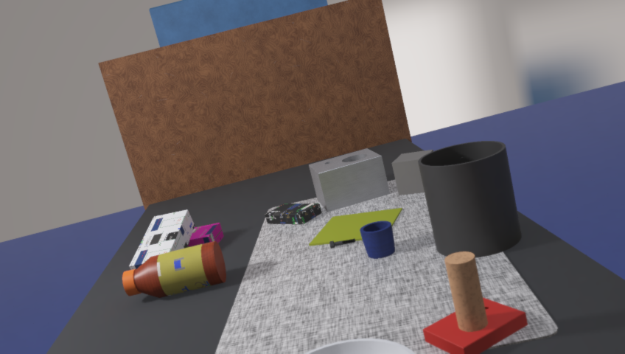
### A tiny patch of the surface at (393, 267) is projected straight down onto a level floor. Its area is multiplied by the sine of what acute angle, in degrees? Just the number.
90

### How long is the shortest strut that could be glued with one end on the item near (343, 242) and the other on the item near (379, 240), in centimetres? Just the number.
4

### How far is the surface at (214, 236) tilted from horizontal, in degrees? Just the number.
89

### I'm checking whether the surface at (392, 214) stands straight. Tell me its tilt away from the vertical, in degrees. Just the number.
89

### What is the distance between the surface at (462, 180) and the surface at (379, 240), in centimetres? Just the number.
12

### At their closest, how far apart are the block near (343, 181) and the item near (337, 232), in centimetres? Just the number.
4

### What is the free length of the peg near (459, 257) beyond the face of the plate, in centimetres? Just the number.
6

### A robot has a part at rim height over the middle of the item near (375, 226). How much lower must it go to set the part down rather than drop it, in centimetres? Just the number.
3

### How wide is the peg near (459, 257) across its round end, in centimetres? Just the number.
2

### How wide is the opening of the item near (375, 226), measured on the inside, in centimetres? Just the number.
3

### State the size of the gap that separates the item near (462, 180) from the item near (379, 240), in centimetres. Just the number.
4

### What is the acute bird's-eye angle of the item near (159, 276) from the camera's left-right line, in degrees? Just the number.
1

